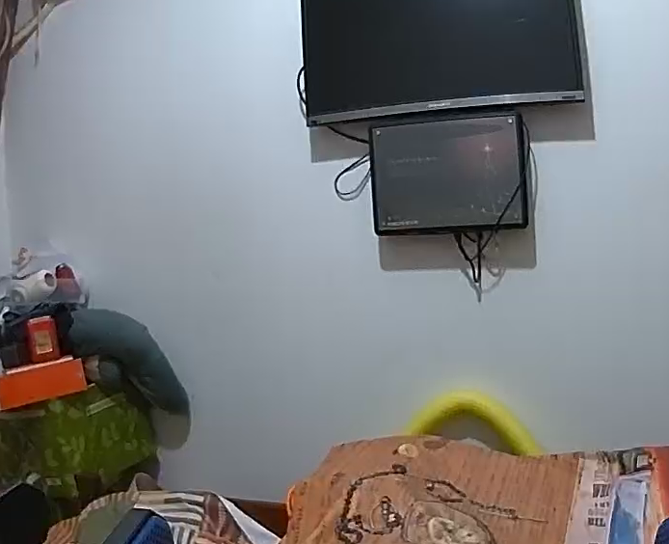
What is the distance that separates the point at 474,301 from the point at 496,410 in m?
0.29

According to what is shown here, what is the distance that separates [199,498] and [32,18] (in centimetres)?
198.9

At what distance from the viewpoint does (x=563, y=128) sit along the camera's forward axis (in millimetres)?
1408

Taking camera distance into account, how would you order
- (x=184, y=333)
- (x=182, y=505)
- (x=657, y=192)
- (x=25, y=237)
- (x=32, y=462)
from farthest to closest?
(x=25, y=237)
(x=184, y=333)
(x=32, y=462)
(x=657, y=192)
(x=182, y=505)

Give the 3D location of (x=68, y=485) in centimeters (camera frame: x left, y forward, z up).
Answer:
(76.7, 148.8, -56.9)

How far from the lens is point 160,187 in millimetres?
1849

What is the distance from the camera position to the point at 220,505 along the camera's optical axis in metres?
1.12

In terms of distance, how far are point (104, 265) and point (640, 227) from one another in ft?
5.47

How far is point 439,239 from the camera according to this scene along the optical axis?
154.9cm

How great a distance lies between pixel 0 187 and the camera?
6.918ft

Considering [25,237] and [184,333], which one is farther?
[25,237]

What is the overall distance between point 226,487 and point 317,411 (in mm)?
458

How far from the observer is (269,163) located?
1706 millimetres

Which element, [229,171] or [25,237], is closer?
[229,171]

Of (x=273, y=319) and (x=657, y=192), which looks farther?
(x=273, y=319)

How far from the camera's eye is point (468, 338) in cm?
154.0

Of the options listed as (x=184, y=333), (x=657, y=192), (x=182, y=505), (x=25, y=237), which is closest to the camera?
(x=182, y=505)

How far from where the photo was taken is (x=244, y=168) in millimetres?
1737

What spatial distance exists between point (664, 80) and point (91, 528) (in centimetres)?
172.8

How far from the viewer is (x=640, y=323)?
4.510ft

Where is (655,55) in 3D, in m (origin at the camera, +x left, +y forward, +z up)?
(-0.796, 1.302, 0.587)

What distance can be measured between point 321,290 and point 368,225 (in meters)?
0.23

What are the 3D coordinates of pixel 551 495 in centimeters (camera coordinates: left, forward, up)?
(-32.5, 81.0, -33.3)
